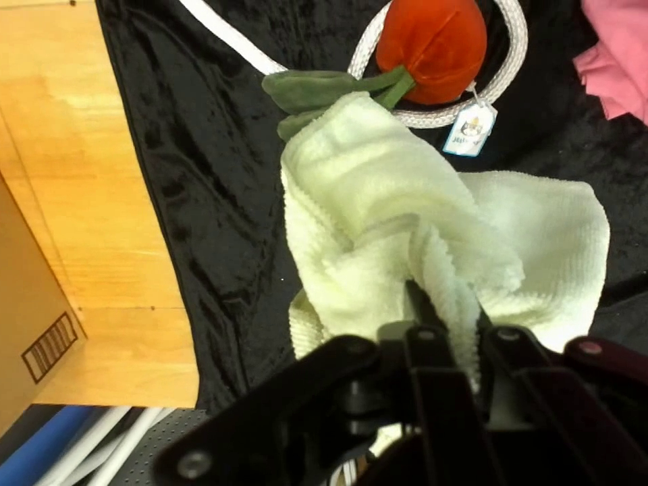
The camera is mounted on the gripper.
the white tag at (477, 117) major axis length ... 4.6cm
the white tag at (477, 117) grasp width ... 3.1cm
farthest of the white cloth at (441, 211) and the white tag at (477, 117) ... the white tag
